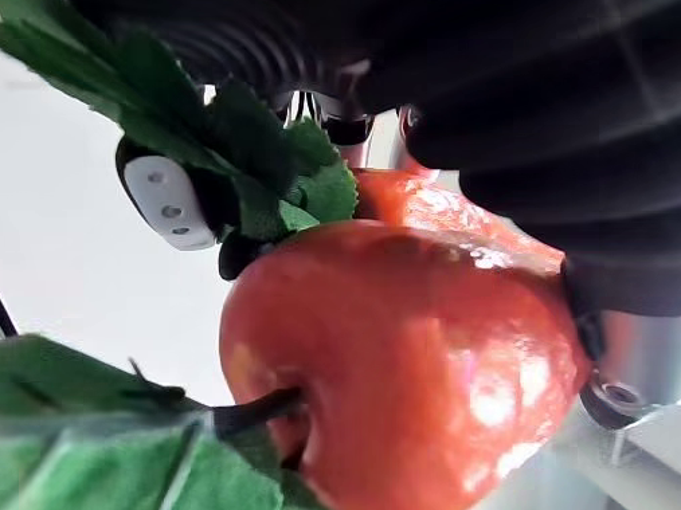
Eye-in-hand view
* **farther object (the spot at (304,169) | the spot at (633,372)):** The spot at (304,169).
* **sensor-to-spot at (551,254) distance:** 88 mm.
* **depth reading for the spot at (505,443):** 94 mm.
